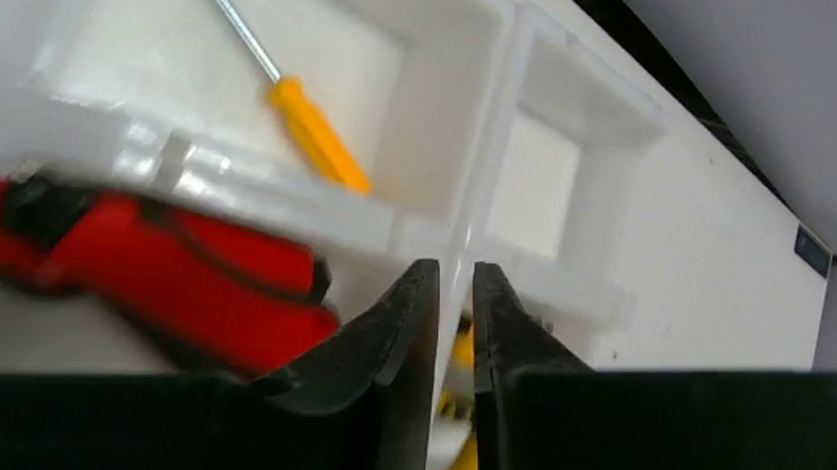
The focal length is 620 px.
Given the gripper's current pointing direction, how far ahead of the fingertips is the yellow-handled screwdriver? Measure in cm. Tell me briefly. 13.5 cm or so.
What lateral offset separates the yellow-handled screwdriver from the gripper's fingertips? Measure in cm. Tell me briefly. 7.7 cm to the left, more or less.
